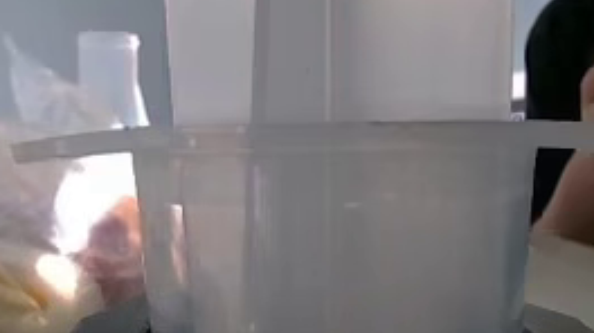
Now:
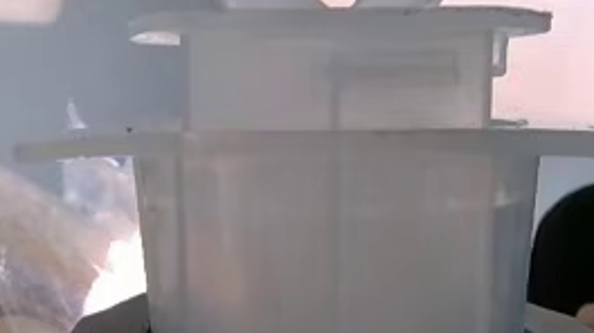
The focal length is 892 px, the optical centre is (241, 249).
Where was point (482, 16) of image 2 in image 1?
moved
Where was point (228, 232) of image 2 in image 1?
moved
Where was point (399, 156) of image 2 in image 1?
moved
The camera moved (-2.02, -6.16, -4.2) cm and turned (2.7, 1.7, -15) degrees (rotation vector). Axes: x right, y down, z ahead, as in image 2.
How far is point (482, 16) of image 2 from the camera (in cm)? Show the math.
Same point in image 1: it moved, so can't triangulate
Estimated depth: about 7.4 cm
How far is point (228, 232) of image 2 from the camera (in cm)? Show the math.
Same point in image 1: it moved, so can't triangulate
Estimated depth: about 7.8 cm
